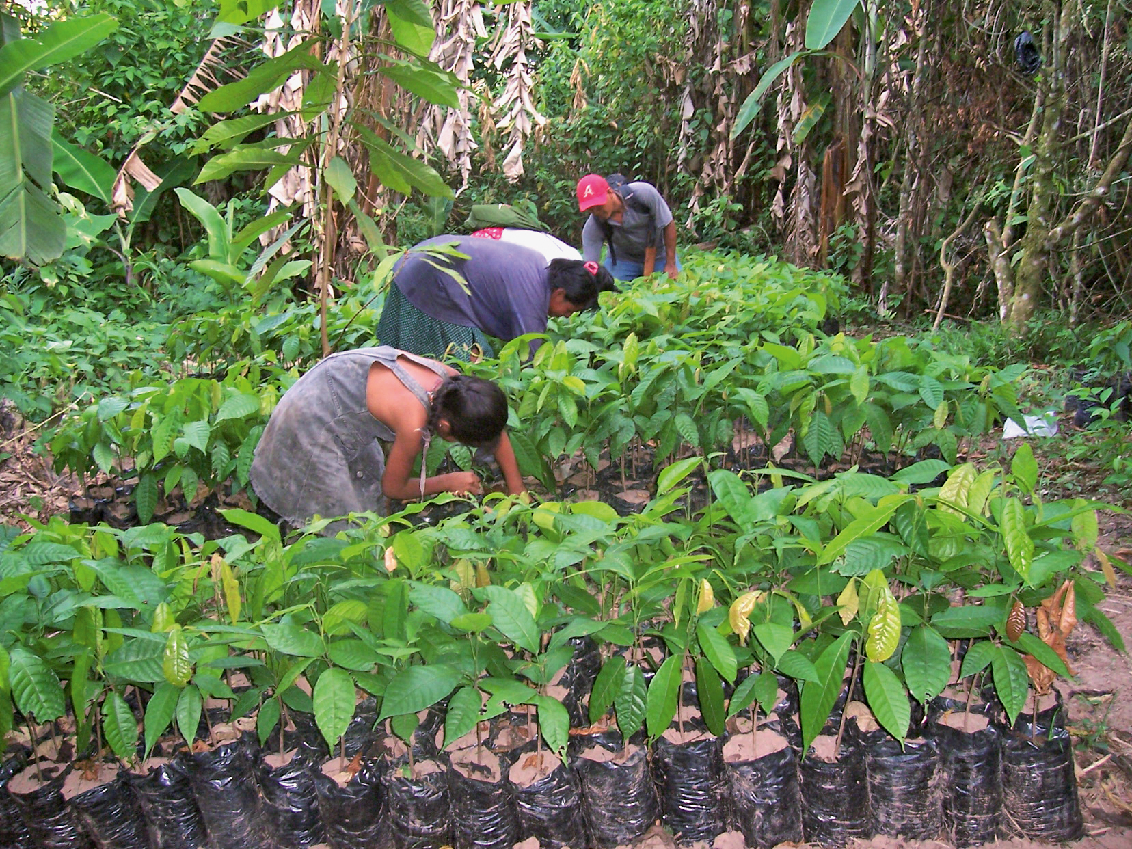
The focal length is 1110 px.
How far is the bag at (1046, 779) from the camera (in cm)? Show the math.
Edges: (1023, 716), (1041, 839)
Actual size ~ 20.4 cm
Apparent size = sqrt((1041 - 1023)**2 + (839 - 716)**2) = 124 px
Depth = focal length * actual size / apparent size = 1110 * 20.4 / 124 = 182.6 cm
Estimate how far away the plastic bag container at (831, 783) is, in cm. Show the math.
Edges: (829, 736), (840, 846)
Actual size ~ 18.0 cm
Apparent size = sqrt((840 - 829)**2 + (846 - 736)**2) = 111 px
Depth = focal length * actual size / apparent size = 1110 * 18.0 / 111 = 180.0 cm
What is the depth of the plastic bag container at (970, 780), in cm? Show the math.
Edges: (953, 698), (975, 845)
Actual size ~ 23.1 cm
Apparent size = sqrt((975 - 953)**2 + (845 - 698)**2) = 149 px
Depth = focal length * actual size / apparent size = 1110 * 23.1 / 149 = 172.1 cm
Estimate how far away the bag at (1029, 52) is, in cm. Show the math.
Edges: (1020, 33), (1033, 73)
Actual size ~ 25.1 cm
Apparent size = sqrt((1033 - 1020)**2 + (73 - 33)**2) = 42 px
Depth = focal length * actual size / apparent size = 1110 * 25.1 / 42 = 663.4 cm
